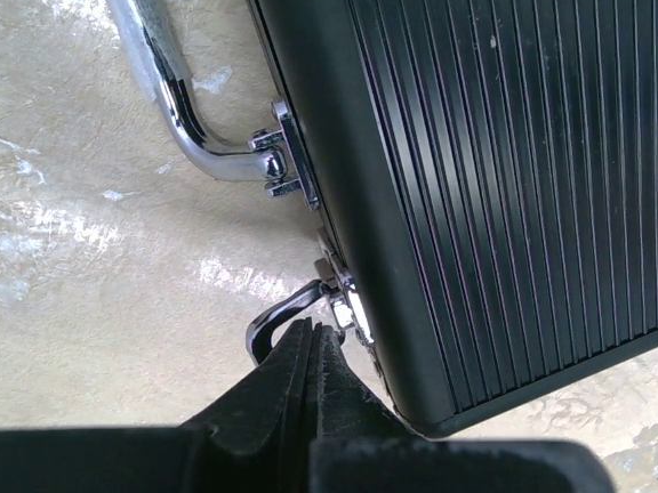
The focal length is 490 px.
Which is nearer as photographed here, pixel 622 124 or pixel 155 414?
pixel 622 124

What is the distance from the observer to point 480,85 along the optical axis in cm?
11.5

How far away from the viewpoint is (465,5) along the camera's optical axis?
0.351 ft

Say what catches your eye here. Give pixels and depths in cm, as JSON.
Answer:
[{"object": "chrome handle", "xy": [178, 98], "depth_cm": 15.2}]

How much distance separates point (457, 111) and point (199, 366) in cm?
14.4

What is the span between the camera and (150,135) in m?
0.163

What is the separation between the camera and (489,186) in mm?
125

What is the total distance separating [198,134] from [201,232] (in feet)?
0.124

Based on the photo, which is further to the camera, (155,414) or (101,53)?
(155,414)

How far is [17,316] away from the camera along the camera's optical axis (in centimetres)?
17.8

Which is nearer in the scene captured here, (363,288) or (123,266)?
(363,288)

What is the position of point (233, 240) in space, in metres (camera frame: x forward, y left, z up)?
(0.182, 0.035, 0.002)

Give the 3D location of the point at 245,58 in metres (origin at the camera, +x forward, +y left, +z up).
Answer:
(0.159, 0.027, 0.061)

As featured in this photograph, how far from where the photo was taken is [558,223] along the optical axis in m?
0.133

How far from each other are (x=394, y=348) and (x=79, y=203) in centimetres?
11.5

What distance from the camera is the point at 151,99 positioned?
0.158 metres

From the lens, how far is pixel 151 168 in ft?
0.547

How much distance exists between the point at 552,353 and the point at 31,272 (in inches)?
6.96
